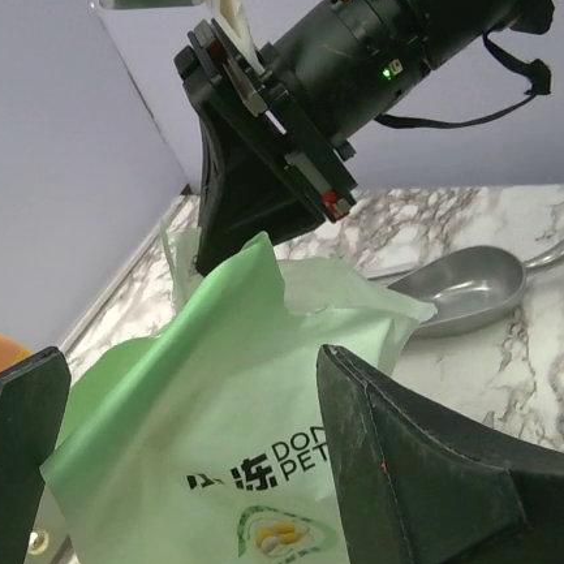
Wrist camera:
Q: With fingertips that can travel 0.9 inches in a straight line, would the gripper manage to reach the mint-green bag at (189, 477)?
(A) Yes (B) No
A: (B)
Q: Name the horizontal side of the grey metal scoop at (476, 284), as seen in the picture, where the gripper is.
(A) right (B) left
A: (B)
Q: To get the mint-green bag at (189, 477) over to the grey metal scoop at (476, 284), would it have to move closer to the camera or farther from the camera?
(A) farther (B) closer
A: (A)
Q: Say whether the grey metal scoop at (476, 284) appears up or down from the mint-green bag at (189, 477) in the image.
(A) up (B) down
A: (A)
